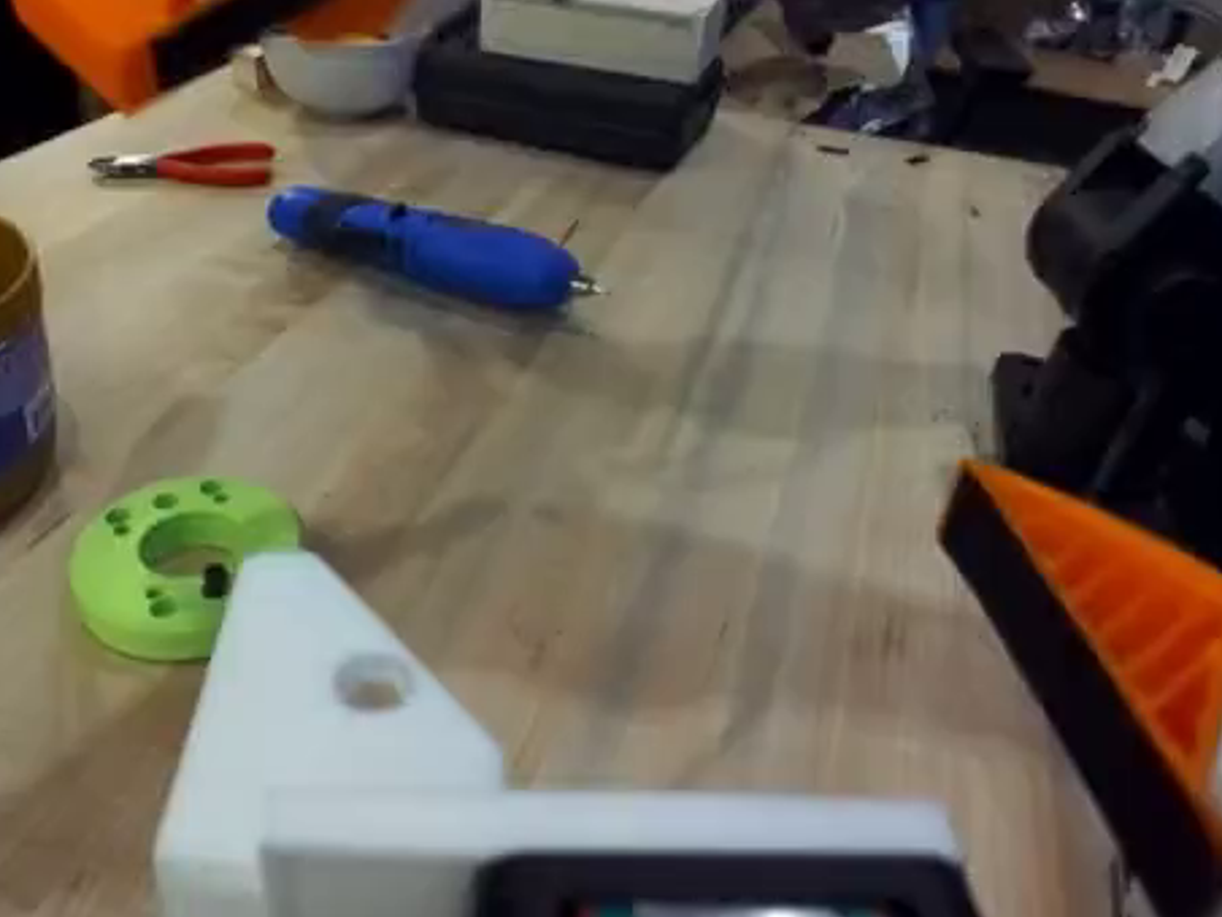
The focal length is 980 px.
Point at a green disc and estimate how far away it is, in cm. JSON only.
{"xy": [168, 539], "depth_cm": 39.7}
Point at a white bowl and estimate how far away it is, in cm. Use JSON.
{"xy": [344, 79], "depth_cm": 80.8}
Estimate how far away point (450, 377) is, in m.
0.530
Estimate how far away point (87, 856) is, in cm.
29.9
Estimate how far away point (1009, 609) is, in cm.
18.4
